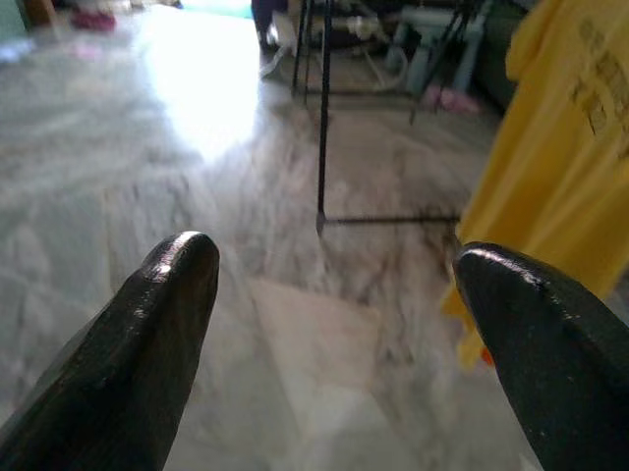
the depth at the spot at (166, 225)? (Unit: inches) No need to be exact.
43 in
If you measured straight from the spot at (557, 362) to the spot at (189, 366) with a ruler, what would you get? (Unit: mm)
68 mm
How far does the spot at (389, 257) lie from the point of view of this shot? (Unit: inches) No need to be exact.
43 in
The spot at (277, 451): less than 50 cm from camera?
no
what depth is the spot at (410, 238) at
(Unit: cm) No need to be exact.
116 cm
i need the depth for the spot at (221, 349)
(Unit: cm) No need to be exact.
87 cm
